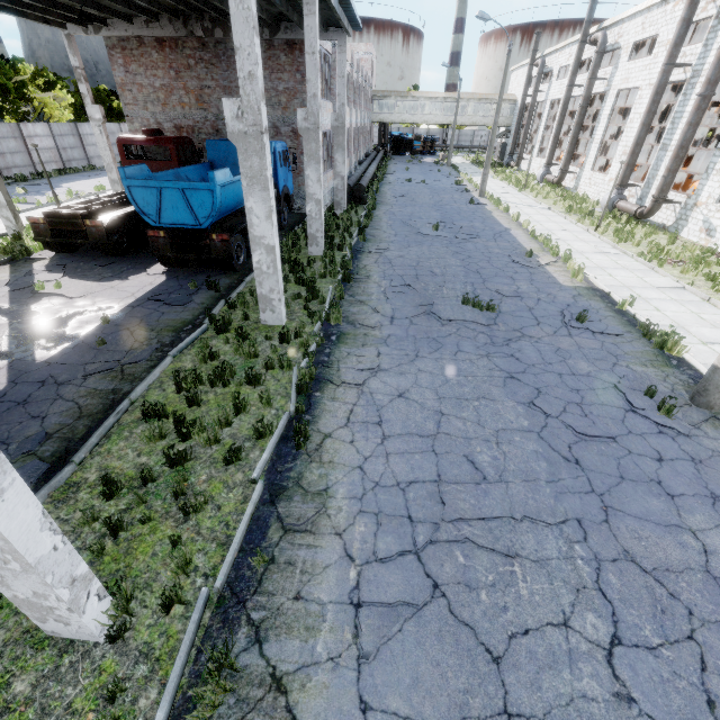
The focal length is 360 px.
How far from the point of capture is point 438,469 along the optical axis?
18.8ft

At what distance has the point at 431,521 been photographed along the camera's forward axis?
4.98 m

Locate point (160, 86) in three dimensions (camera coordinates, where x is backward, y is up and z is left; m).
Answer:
(-18.39, 13.99, 10.20)

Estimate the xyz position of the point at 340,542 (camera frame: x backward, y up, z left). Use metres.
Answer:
(-4.69, -2.38, 0.26)

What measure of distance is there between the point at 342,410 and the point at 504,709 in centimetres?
450

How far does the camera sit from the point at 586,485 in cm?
555

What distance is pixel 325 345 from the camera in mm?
8758

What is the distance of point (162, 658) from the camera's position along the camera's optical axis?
3.64 meters

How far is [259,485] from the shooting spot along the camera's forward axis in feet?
17.1

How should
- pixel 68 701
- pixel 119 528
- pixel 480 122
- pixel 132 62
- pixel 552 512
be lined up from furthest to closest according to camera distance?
pixel 480 122
pixel 132 62
pixel 552 512
pixel 119 528
pixel 68 701

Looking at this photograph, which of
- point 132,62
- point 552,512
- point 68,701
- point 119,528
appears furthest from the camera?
point 132,62

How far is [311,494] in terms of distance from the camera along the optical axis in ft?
17.3

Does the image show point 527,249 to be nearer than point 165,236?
No

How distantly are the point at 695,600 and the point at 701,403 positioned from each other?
4.49 m

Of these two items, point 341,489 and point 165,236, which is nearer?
point 341,489

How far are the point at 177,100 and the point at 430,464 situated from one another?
22.5 meters

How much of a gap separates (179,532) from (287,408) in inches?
105

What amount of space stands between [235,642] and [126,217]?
15715 mm

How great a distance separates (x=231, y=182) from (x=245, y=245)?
2353mm

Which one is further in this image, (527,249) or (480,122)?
(480,122)

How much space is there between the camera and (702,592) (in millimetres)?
4309

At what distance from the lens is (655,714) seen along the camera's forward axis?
3.39m

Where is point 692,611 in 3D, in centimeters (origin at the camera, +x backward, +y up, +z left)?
(-413, -289, -382)
